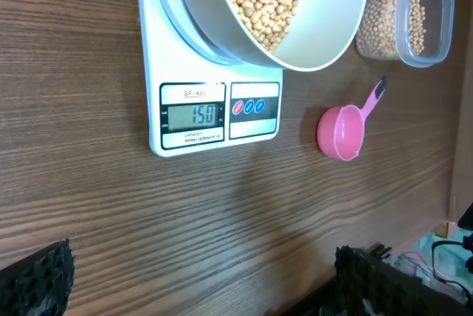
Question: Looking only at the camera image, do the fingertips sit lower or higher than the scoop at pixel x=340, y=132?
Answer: lower

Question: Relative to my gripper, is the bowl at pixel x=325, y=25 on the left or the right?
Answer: right

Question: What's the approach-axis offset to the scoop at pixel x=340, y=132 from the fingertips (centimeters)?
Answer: 29.7

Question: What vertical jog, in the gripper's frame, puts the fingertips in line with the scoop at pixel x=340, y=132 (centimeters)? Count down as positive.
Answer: 6.7

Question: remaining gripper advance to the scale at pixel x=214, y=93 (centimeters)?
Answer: 18.4

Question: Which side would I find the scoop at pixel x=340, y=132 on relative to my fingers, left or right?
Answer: right

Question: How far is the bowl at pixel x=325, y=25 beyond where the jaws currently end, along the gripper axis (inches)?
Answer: 7.8

